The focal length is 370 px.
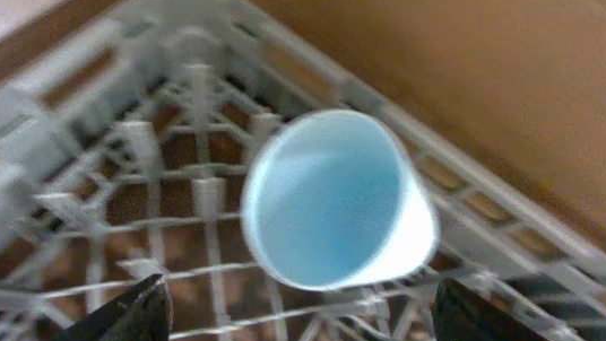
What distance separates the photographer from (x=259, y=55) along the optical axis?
27.1 centimetres

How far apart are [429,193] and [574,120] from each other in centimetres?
10.0

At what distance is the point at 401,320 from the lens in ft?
0.91

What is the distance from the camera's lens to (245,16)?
247 mm

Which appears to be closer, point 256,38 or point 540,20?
point 540,20

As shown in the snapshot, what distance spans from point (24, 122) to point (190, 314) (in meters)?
0.16

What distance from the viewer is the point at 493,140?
277 mm

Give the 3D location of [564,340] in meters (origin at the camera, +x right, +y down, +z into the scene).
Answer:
(0.213, 0.138, 0.301)

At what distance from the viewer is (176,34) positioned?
0.27 metres

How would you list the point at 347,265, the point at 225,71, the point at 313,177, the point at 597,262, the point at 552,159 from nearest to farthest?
the point at 347,265 < the point at 313,177 < the point at 597,262 < the point at 552,159 < the point at 225,71

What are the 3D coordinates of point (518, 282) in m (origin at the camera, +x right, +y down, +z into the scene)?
(0.175, 0.091, 0.299)

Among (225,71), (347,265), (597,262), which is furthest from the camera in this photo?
(225,71)

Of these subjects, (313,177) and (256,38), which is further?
(256,38)

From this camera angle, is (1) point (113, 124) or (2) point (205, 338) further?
(1) point (113, 124)

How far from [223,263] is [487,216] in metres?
0.19

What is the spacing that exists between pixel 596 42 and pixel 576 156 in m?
0.08

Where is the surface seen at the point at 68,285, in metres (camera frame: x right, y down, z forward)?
(-0.154, 0.075, 0.239)

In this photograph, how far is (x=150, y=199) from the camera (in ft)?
0.89

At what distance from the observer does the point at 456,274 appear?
0.30 metres

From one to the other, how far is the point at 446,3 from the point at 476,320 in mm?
208

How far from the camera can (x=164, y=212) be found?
26.8cm

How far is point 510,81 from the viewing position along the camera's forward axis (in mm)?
237

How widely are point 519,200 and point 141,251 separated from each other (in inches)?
9.97
